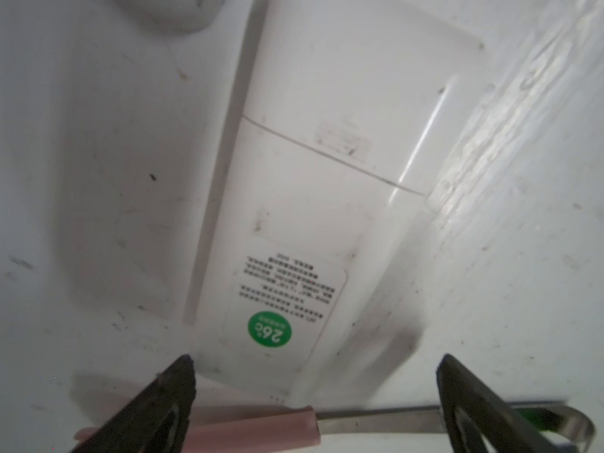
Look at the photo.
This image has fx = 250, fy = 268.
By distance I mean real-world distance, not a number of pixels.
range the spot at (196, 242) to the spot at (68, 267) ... 6.0 cm.
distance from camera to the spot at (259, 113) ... 6.6 cm.
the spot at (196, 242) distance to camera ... 10.0 cm.
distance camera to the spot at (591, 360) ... 9.8 cm.
